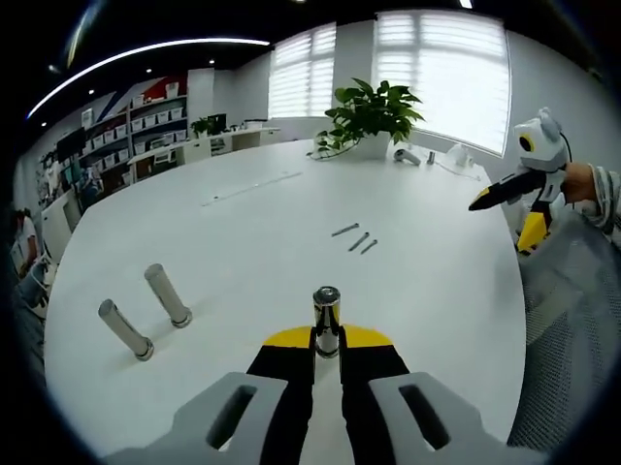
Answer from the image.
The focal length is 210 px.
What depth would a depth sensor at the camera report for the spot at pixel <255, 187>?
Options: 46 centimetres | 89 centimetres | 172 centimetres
46 centimetres
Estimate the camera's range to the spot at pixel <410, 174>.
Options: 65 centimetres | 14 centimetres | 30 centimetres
65 centimetres
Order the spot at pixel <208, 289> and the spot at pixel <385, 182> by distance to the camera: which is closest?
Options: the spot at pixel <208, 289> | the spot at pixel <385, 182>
the spot at pixel <208, 289>
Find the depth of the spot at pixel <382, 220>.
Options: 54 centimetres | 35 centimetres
35 centimetres
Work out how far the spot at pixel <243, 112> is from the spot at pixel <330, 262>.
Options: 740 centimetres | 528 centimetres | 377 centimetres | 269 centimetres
528 centimetres
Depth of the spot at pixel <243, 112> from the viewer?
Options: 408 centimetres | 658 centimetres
408 centimetres
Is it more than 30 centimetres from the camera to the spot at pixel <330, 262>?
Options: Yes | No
No
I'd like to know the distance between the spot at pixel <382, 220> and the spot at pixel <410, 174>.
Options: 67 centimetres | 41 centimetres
41 centimetres
